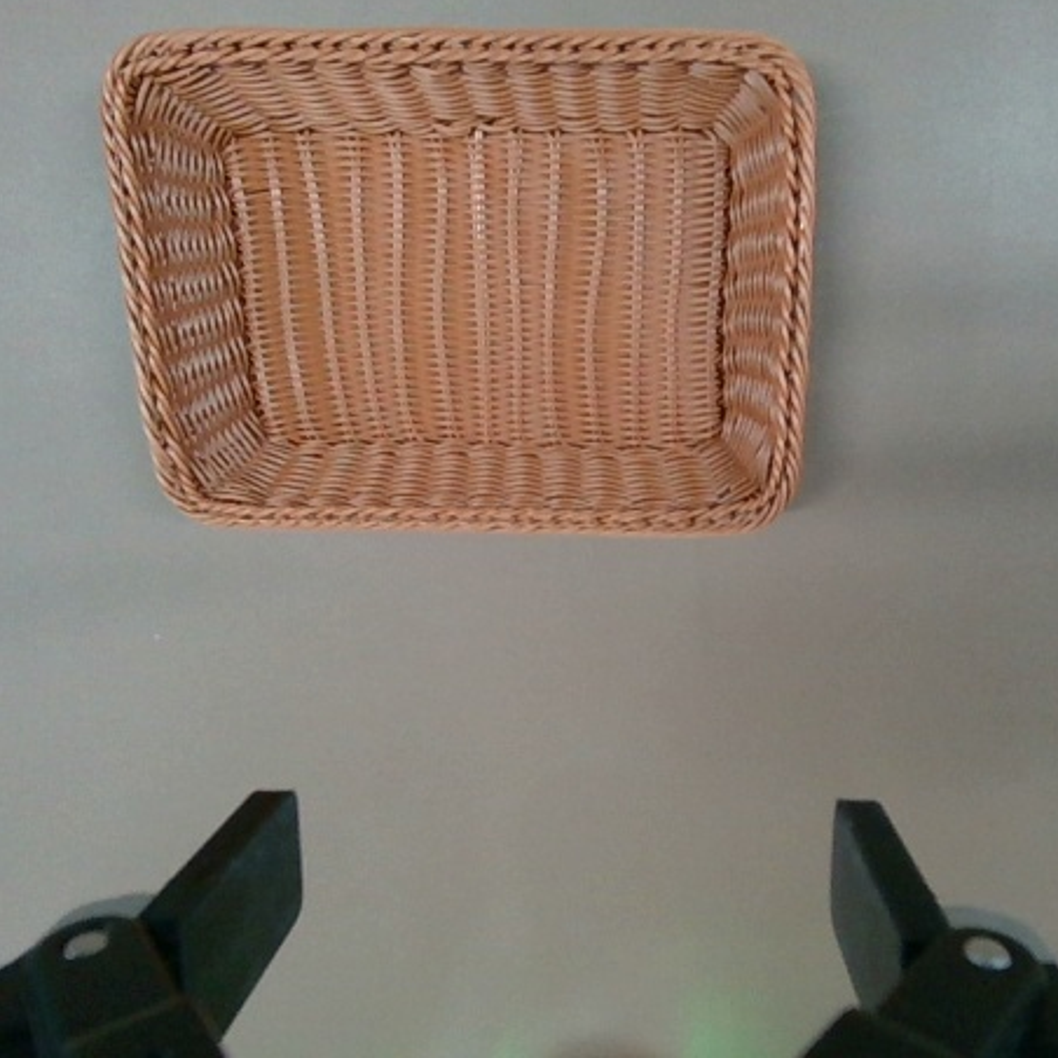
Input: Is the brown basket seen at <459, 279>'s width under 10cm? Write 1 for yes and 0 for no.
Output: 0
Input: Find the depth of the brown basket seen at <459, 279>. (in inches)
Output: Approx. 20.0in.
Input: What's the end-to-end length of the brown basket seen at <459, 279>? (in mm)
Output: Approx. 343mm.
